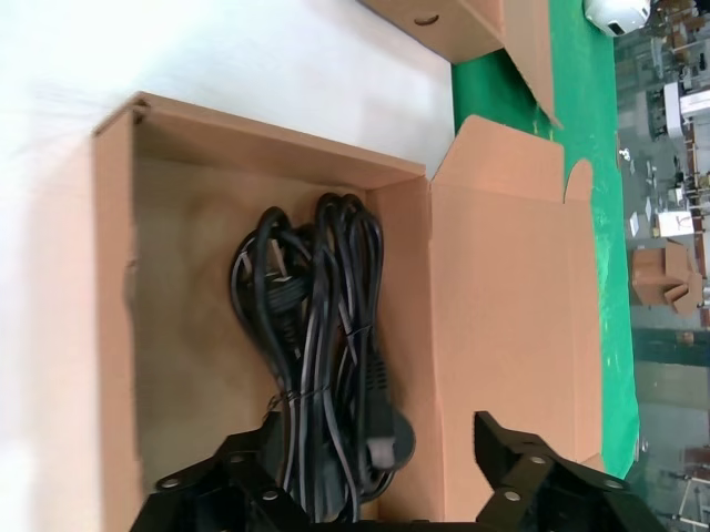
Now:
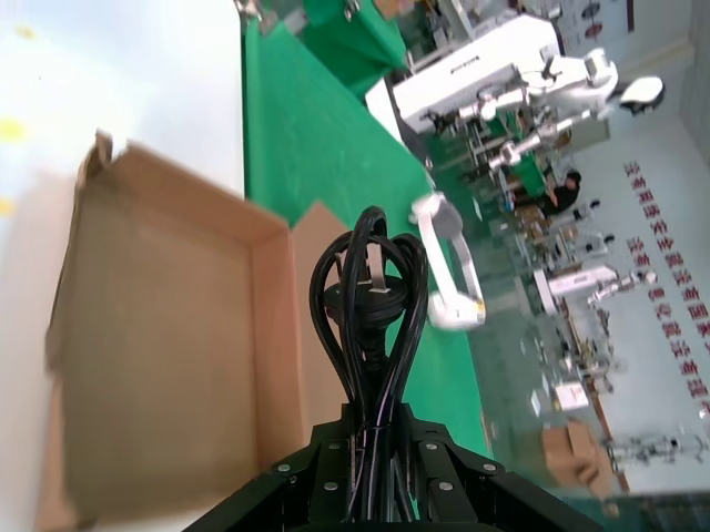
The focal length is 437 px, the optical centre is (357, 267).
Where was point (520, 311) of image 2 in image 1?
[636, 133]
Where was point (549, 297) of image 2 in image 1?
[677, 117]
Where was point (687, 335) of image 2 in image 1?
out of view
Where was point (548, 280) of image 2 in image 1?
[680, 96]
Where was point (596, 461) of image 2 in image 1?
[688, 283]
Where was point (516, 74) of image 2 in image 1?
out of view
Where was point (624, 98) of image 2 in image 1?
out of view
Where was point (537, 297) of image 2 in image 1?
[661, 117]
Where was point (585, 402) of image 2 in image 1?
[689, 231]
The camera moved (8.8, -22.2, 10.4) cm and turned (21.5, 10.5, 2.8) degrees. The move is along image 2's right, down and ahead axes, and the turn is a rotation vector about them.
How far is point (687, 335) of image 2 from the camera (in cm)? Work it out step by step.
In image 1: out of view, so can't triangulate
Estimated depth ≈ 554.4 cm
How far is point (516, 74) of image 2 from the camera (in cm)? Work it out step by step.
In image 1: out of view, so can't triangulate
Estimated depth ≈ 225.6 cm
